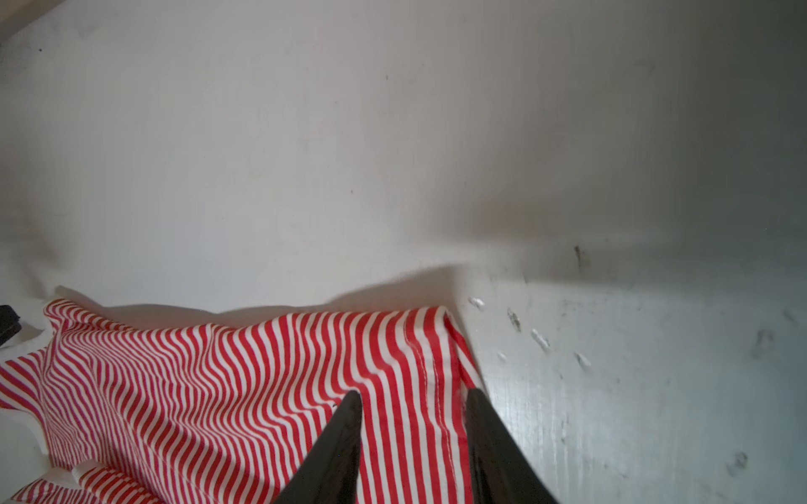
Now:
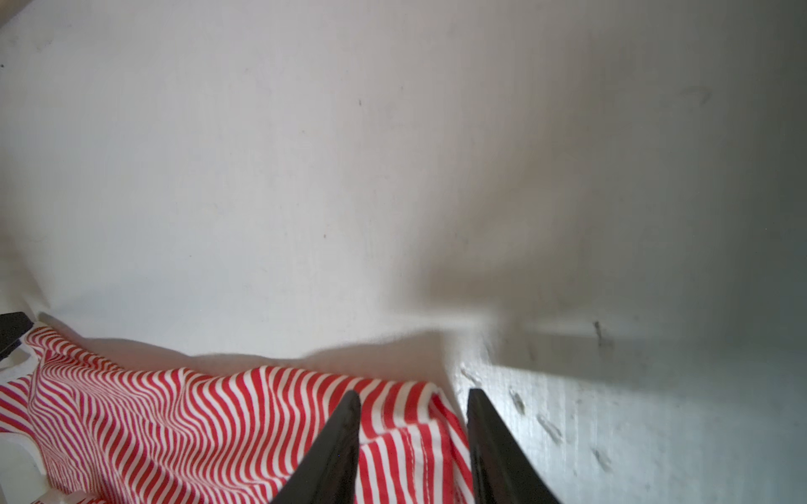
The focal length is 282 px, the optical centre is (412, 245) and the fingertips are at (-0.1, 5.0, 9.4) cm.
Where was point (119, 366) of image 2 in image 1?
[141, 330]
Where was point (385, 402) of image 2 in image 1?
[402, 328]
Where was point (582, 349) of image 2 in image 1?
[566, 270]
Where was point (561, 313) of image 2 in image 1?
[549, 241]
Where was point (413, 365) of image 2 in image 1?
[428, 297]
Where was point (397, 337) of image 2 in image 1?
[414, 276]
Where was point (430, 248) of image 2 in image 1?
[443, 196]
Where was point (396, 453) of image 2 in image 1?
[410, 377]
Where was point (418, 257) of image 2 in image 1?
[433, 205]
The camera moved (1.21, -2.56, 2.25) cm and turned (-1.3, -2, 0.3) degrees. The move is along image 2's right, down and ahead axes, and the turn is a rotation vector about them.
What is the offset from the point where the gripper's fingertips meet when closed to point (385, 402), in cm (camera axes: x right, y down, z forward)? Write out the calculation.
Match in image 1: (402, 328)
Lens distortion: small
Corrected for the turn = (402, 328) rotated by (1.3, 2, -0.3) degrees = (412, 321)
Disparity in y = 321 - 402 = -81 px
Pixels from centre = 321 - 245 = 76 px
Depth = (focal length * move down - pixels from centre * move ahead) / disparity = (282 * (-2.56) - 76 * 2.25) / (-81) = (-721.92 - 171) / (-81) = -892.92 / (-81) = 11.0 cm
Right of the camera: about -1.1 cm
Down from the camera: about 5.8 cm
From the fingertips = (right, down, depth) - fingertips = (-1.1, 5.8, 11.0) - (-0.1, 5.0, 9.4) = (-1.0, 0.8, 1.6) cm
Would closing now pinch that exact spot? maybe
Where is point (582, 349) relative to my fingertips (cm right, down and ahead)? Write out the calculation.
Match in image 1: (566, 270)
Lens distortion: small
Corrected for the turn = (566, 270) rotated by (1.3, 2, -0.3) degrees = (579, 263)
Disparity in y = 263 - 349 = -86 px
Pixels from centre = 263 - 245 = 18 px
Depth = (focal length * move down - pixels from centre * move ahead) / disparity = (282 * (-2.56) - 18 * 2.25) / (-86) = (-721.92 - 40.5) / (-86) = -762.42 / (-86) = 8.9 cm
Right of the camera: about 5.3 cm
Down from the camera: about 3.1 cm
From the fingertips = (right, down, depth) - fingertips = (5.3, 3.1, 8.9) - (-0.1, 5.0, 9.4) = (5.4, -1.9, -0.5) cm
Would closing now pinch that exact spot? no
